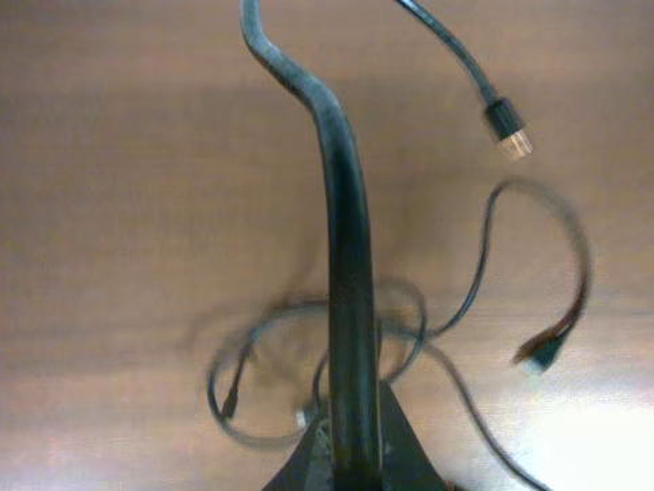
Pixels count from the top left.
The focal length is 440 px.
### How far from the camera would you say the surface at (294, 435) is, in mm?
401mm.

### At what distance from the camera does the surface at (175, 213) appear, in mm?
436mm.

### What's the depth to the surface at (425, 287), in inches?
16in.

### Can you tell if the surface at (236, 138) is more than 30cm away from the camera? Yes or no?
Yes.

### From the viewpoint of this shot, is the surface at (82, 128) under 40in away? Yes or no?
Yes.

